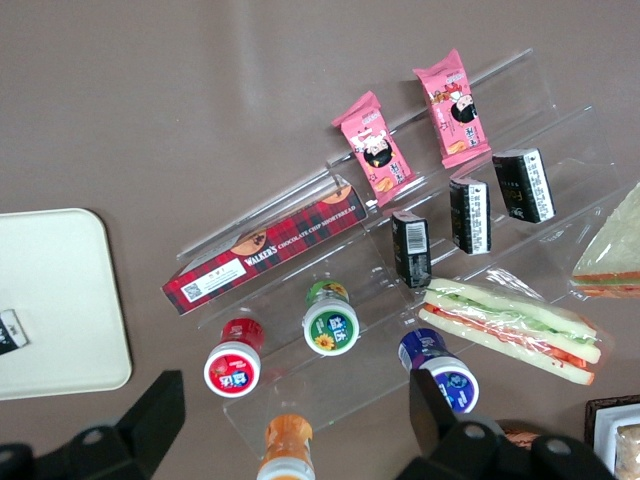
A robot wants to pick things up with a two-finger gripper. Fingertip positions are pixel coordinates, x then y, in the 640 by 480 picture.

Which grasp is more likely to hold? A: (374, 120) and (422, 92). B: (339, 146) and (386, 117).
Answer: B

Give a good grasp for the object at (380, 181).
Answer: [[342, 154], [390, 126]]

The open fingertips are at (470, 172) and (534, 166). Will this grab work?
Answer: No

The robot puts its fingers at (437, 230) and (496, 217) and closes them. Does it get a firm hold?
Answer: Yes

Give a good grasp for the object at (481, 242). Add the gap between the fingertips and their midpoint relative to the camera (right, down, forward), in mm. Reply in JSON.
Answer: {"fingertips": [[436, 216], [495, 213]], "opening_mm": 66, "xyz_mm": [155, -28, 419]}

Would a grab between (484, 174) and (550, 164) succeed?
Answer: Yes

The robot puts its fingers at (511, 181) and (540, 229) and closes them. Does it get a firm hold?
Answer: No

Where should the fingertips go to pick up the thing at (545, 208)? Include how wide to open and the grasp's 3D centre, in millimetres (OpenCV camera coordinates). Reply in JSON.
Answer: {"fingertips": [[491, 200], [550, 165]], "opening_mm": 73, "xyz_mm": [212, -62, 413]}

